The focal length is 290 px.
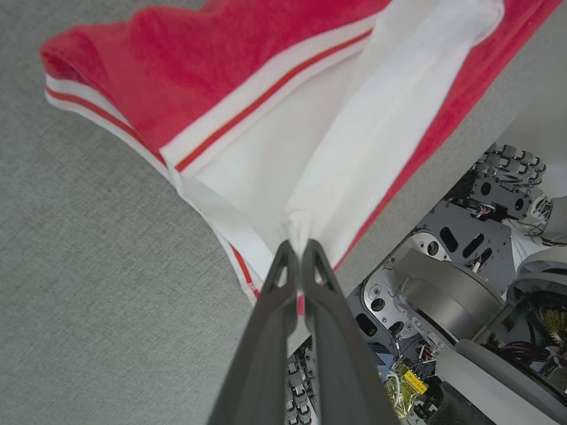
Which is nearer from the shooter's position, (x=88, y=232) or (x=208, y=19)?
(x=208, y=19)

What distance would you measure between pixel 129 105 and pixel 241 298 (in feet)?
0.422

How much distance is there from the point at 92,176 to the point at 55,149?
21 mm

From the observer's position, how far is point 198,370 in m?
0.199

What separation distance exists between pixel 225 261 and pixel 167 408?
113 millimetres

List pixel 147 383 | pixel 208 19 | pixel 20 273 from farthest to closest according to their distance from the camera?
pixel 147 383, pixel 20 273, pixel 208 19

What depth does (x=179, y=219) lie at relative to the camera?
167 mm

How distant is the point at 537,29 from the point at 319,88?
19.1 centimetres

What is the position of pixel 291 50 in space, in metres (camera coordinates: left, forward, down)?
(-0.004, 0.145, -0.082)

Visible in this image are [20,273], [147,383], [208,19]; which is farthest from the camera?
[147,383]

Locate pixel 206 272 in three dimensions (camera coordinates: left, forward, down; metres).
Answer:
(0.047, 0.181, 0.037)

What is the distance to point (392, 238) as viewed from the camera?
214 mm

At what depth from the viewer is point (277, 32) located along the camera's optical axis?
0.142m

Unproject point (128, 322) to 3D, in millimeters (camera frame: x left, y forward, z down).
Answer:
(94, 178, 67)

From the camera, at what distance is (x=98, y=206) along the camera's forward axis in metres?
0.157

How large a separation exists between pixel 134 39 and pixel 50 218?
0.102 m

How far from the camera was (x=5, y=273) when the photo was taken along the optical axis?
15.7cm

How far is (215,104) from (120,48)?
0.150 feet

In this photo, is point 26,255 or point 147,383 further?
point 147,383

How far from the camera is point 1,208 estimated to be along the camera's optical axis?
148 mm

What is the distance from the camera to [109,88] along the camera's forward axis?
127 millimetres

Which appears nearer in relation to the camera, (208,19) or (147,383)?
(208,19)

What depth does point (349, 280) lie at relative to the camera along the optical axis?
21.7cm
